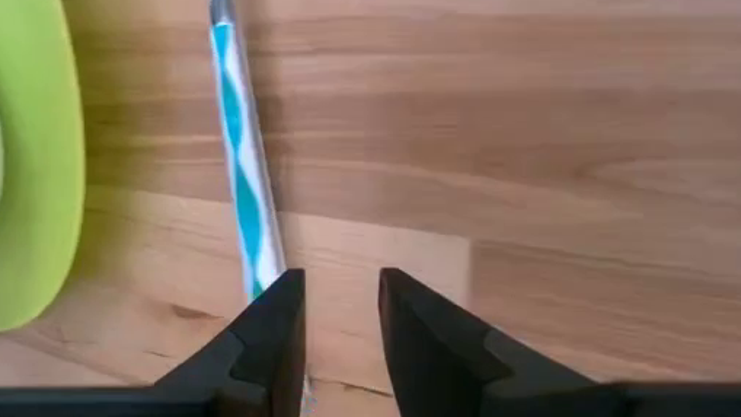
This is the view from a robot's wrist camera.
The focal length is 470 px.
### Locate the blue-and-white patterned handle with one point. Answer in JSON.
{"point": [239, 182]}

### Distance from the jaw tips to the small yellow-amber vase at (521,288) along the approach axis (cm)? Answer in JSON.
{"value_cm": null}

